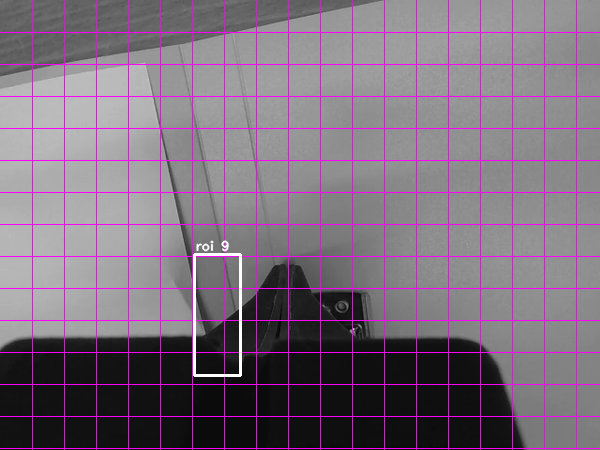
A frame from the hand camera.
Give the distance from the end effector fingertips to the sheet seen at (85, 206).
About 0.090 metres.

